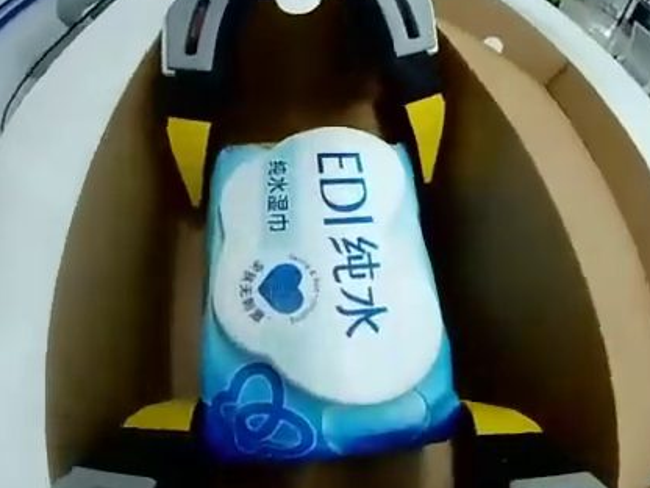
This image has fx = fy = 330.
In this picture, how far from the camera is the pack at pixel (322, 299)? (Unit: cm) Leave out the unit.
9.9
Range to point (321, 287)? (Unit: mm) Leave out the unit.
101
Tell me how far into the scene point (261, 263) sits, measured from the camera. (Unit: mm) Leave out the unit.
105
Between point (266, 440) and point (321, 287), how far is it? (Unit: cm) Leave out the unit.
5.1
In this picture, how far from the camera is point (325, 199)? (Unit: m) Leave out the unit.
0.117
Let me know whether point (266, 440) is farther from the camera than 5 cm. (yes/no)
yes
